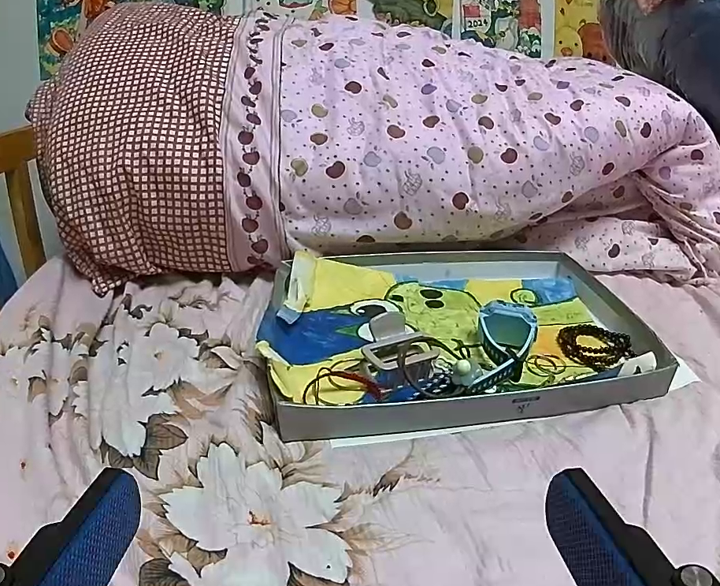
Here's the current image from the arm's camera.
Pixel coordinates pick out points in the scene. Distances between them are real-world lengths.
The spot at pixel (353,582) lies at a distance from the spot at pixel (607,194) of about 595mm.
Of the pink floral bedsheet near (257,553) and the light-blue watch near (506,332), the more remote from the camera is the light-blue watch.
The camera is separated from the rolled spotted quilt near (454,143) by 513mm.
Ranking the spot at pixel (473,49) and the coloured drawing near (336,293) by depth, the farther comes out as the spot at pixel (473,49).
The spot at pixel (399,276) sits 549mm from the camera.
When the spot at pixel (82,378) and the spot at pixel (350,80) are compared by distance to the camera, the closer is the spot at pixel (82,378).
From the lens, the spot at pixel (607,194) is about 605mm away.
